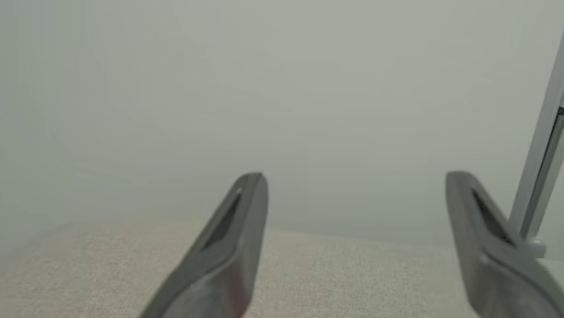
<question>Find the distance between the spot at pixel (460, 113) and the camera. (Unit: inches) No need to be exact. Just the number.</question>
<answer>28</answer>
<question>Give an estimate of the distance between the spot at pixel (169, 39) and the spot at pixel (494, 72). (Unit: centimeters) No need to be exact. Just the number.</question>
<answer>51</answer>
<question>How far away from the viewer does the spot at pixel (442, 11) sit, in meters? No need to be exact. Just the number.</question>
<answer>0.65</answer>
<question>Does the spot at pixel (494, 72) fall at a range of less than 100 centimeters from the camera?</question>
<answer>Yes</answer>
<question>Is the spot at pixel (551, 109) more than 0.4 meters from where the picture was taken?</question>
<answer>Yes</answer>
